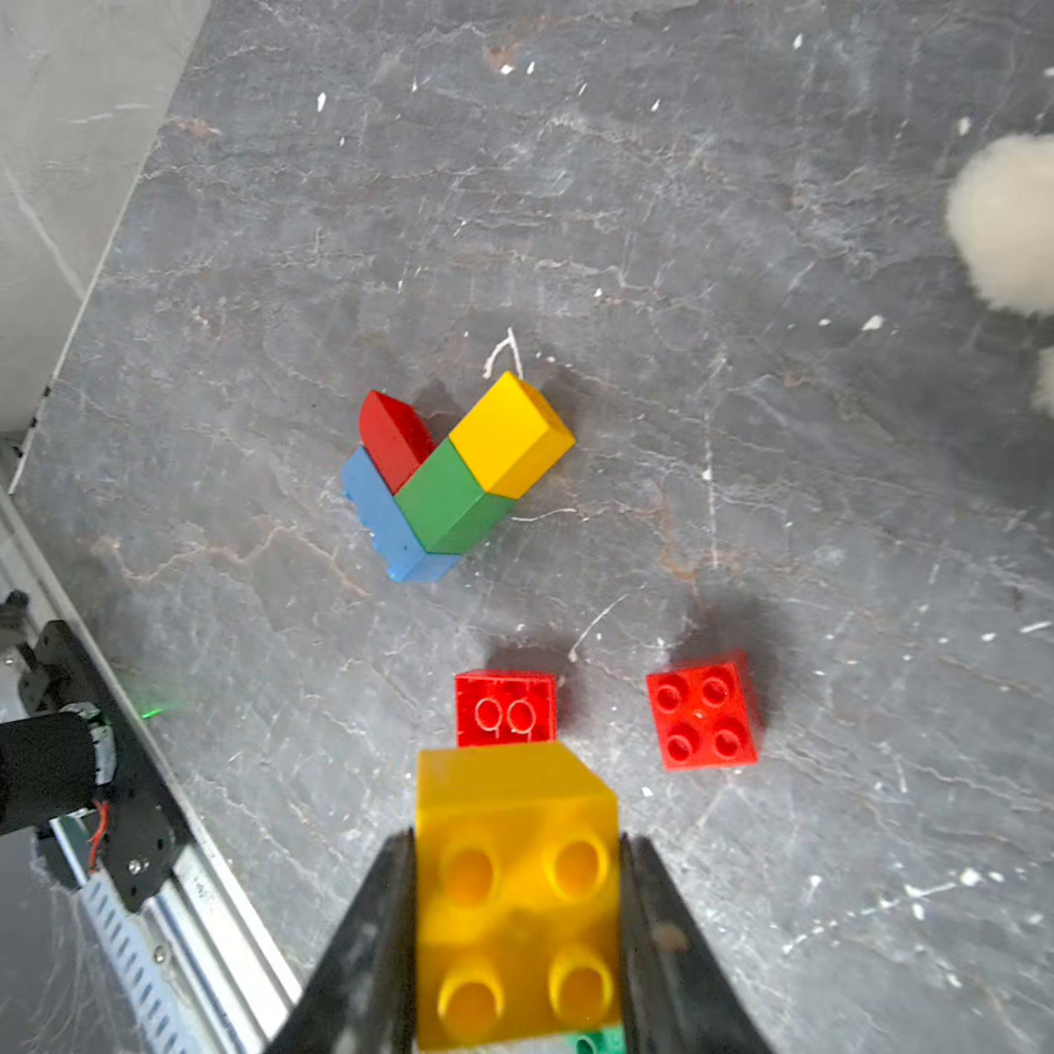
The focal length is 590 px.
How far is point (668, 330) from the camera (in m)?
0.252
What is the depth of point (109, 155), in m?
0.485
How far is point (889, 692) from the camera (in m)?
0.211
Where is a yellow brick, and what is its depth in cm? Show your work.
Location: (510, 436)
Opposite edges: (473, 475), (546, 401)
Span in the image = √((546 - 473)² + (475 - 401)²) = 104 px
Actual span ≈ 4.2 cm
Depth = focal length · actual span / span in the image = 590 · 4.2 / 104 = 23.8 cm
